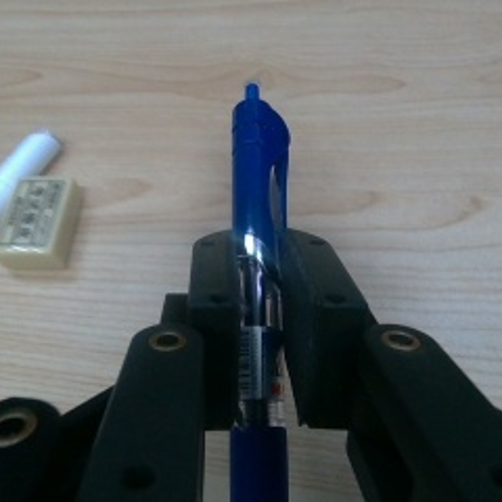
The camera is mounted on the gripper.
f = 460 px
Input: Edge to edge, how wide is the small cream eraser at column 38, row 218?
Output: 1.0 inches
Input: I'd like the real length of the small cream eraser at column 38, row 218, please.
Output: 1.4 inches
Input: Which of these is closer to the viewer: the small cream eraser at column 38, row 218 or the blue pen at column 260, row 134?
Output: the blue pen
